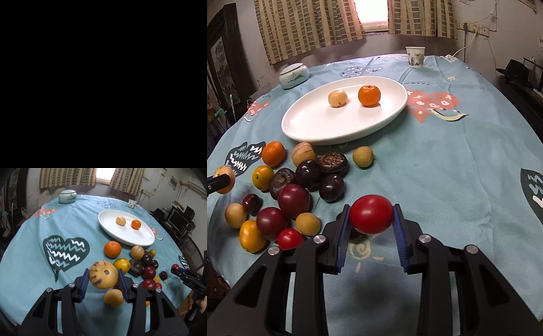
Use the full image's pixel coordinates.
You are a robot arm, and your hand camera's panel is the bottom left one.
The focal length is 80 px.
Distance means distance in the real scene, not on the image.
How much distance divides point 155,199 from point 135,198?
1.463 ft

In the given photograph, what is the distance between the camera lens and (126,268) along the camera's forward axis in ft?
0.541

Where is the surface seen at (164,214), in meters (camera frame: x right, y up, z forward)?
(1.209, 0.706, 1.097)

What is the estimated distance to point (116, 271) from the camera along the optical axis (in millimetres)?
113

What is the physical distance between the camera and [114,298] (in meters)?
0.121

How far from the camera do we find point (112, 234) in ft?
0.762

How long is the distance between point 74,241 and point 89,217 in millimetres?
168

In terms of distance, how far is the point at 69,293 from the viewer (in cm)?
6.3

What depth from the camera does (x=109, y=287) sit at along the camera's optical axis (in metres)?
0.102

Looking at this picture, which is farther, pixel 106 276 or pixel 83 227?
pixel 83 227

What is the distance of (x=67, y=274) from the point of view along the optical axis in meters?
0.156

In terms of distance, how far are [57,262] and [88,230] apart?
0.515 ft

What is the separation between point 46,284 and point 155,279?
10.62 inches

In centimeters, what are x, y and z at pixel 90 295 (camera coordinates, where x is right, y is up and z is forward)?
(-2.5, -9.1, 13.7)

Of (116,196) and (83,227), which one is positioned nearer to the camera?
(83,227)

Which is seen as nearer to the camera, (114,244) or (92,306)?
(92,306)

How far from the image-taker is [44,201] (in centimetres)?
84.7

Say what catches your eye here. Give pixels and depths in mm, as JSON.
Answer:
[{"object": "yellow citrus", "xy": [122, 265], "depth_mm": 166}, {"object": "white oval plate", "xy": [142, 240], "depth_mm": 296}, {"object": "pale lidded jar", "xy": [67, 196], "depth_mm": 390}, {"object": "tan fruit", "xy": [113, 298], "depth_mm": 120}]
